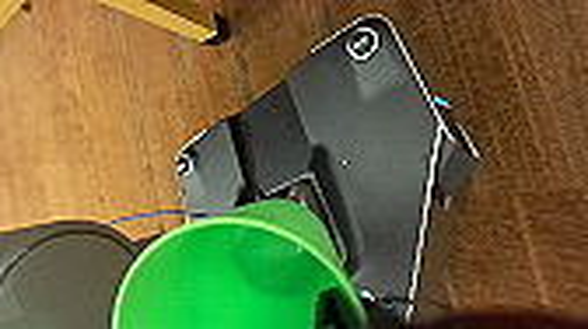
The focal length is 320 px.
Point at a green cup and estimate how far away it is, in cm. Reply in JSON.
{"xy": [243, 271], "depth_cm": 18.0}
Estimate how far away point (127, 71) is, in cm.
142.0
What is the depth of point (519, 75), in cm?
67.6
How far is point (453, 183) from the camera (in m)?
0.527
